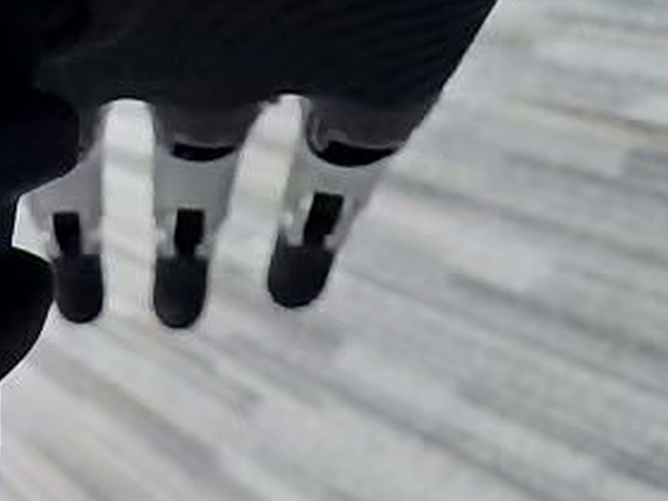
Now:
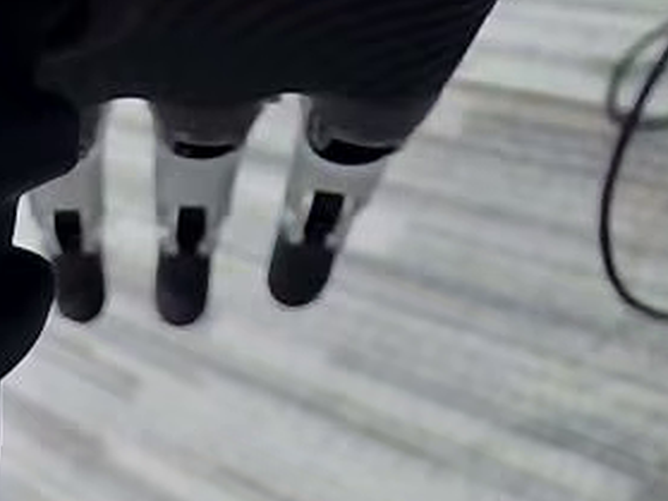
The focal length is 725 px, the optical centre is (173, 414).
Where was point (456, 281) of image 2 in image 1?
[599, 325]
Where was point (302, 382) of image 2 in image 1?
[425, 412]
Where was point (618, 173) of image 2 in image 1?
out of view
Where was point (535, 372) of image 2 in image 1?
out of view
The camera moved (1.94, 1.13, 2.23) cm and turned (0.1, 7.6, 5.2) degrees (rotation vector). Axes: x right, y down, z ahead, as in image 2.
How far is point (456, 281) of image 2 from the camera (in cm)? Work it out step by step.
Match in image 1: (599, 325)
Lens distortion: small
Without the rotation = (599, 325) rotated by (-0.1, -7.6, -5.2) degrees = (469, 300)
Shift in y = 300 - 281 = 19 px
Pixels from centre = 300 - 414 = -114 px
Depth = (focal length × move down - pixels from centre × move ahead) / shift = (725 × 1.13 - (-114) × 2.23) / 19 = (819.25 - (-254.22)) / 19 = 1073.47 / 19 = 56.5 cm
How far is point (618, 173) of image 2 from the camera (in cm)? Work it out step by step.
Match in image 1: out of view, so can't triangulate
Depth ≈ 52.7 cm
